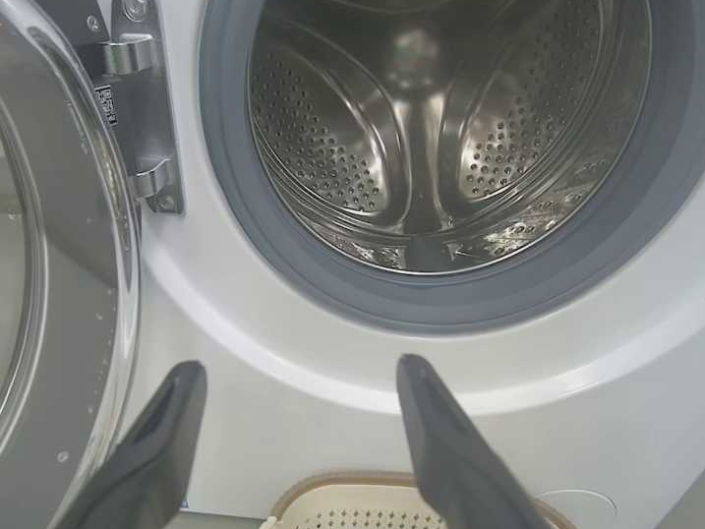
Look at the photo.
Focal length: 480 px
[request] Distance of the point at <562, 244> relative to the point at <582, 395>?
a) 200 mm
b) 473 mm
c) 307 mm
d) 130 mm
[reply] d
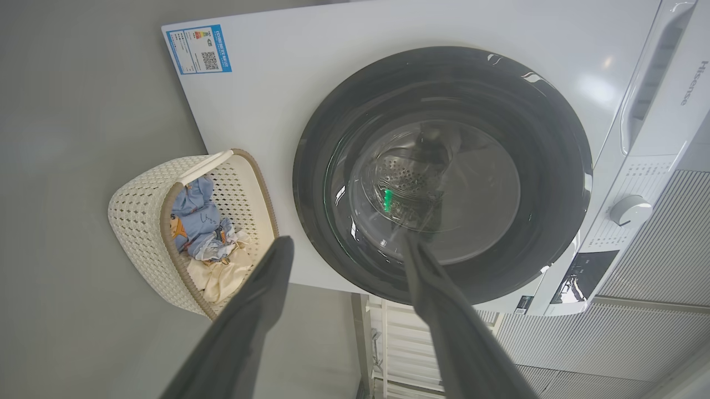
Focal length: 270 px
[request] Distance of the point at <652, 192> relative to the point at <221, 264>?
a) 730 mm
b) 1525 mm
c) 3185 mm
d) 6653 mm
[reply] a
